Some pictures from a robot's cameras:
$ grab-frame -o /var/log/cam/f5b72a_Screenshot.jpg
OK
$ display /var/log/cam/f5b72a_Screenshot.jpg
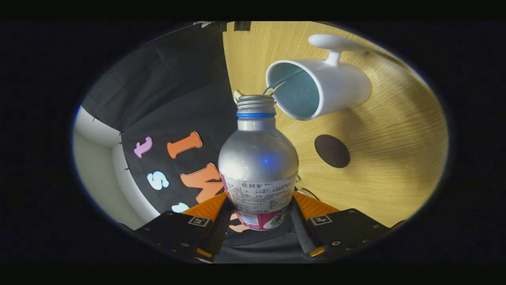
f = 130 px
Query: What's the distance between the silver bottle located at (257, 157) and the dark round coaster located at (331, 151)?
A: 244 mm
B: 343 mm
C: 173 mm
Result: C: 173 mm
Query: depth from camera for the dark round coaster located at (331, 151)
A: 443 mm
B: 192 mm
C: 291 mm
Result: B: 192 mm
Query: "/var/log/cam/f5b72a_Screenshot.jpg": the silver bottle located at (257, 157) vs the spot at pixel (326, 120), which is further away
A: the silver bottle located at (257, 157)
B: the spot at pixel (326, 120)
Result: B: the spot at pixel (326, 120)
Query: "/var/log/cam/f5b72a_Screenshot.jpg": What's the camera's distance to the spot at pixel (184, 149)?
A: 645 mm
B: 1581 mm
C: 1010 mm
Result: A: 645 mm
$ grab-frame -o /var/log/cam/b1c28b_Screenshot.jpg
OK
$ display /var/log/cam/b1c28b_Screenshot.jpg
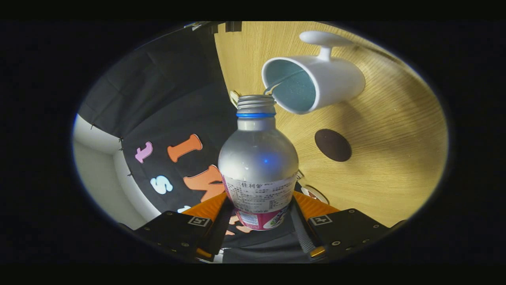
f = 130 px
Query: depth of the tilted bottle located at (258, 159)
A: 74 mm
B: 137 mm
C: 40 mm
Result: A: 74 mm
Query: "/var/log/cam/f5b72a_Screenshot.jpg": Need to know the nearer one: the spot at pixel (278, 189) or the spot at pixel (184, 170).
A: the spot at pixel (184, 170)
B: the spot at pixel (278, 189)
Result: B: the spot at pixel (278, 189)
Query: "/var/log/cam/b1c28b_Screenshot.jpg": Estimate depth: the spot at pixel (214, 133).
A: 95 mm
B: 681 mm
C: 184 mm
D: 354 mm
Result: B: 681 mm
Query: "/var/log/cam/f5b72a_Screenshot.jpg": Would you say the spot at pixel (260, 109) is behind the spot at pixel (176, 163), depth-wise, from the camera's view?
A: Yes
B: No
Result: B: No
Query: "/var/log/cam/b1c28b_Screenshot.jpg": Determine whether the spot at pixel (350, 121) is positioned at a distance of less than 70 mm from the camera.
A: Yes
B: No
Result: B: No
